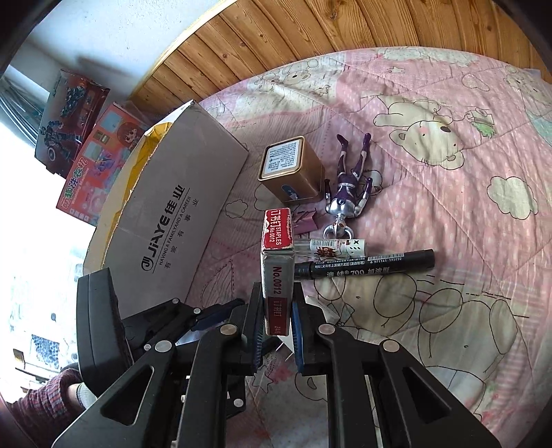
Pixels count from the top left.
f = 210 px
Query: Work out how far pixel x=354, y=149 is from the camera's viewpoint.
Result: 20.3 centimetres from the camera.
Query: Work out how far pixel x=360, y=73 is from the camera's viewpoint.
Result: 24.5 centimetres from the camera.
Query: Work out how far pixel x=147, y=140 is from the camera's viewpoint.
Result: 34.5 centimetres from the camera.
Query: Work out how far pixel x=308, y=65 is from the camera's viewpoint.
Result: 32.6 centimetres from the camera.
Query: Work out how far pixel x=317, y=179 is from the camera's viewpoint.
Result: 19.7 centimetres from the camera.
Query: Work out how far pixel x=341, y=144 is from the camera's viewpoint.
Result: 21.3 centimetres from the camera.
